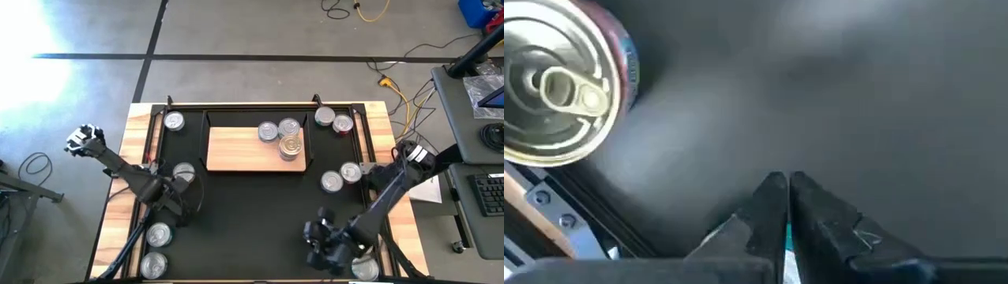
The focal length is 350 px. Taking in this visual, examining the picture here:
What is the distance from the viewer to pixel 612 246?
0.223 meters

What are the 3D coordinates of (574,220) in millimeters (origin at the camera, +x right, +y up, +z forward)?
(-108, -46, 210)

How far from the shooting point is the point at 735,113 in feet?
0.702

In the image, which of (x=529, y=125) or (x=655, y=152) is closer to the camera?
(x=529, y=125)

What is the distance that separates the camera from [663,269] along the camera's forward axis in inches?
1.38

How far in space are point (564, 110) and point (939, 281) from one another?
170mm

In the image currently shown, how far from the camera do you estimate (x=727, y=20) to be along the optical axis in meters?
0.194

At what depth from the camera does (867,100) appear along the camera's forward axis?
0.209 meters

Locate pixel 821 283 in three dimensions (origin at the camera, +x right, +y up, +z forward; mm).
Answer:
(13, -29, 73)

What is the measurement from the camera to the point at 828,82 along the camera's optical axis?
0.206 meters

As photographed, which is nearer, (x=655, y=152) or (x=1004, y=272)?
(x=1004, y=272)

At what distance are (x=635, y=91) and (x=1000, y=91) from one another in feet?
0.702

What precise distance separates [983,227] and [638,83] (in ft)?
0.801

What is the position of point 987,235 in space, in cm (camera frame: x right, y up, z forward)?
(16.0, -6.4, 24.4)

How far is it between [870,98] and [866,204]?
0.236 ft

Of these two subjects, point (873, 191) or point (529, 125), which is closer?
point (529, 125)

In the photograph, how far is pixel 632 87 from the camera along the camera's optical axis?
18.9 cm

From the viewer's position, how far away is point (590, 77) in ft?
0.530

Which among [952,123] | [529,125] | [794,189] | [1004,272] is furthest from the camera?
[952,123]

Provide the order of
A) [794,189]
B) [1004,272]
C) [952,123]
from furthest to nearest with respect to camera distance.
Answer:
[952,123]
[794,189]
[1004,272]

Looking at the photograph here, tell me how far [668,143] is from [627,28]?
0.072m

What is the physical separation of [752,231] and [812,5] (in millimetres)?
156

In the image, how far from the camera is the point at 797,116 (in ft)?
0.702
